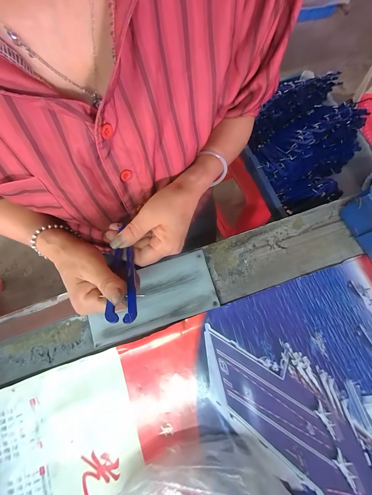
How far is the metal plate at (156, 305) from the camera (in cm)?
31.2
